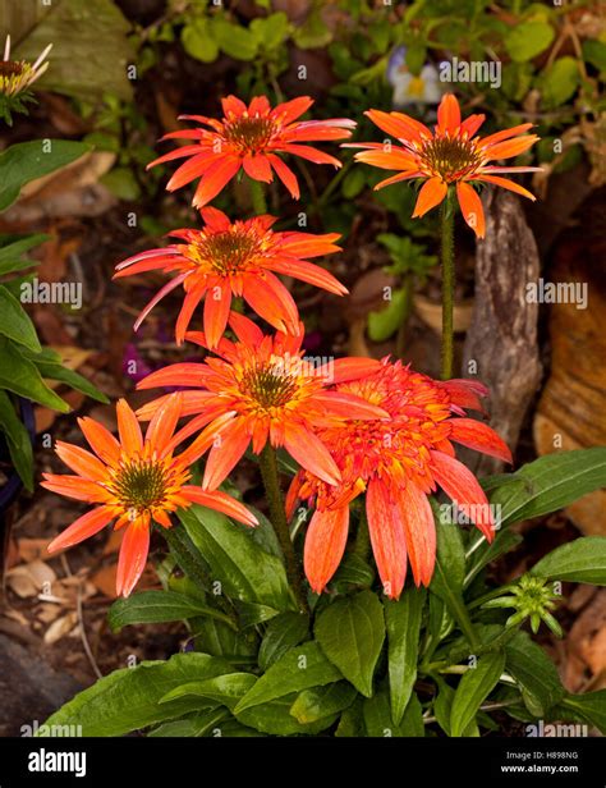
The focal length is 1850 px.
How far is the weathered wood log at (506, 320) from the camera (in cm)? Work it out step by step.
Opposite edges: (503, 190), (503, 439)
Real span ≈ 12.6 cm
Span in pixels = 439 - 190 = 249 px
Distance = focal length × real span / span in pixels = 1850 × 12.6 / 249 = 93.6 cm
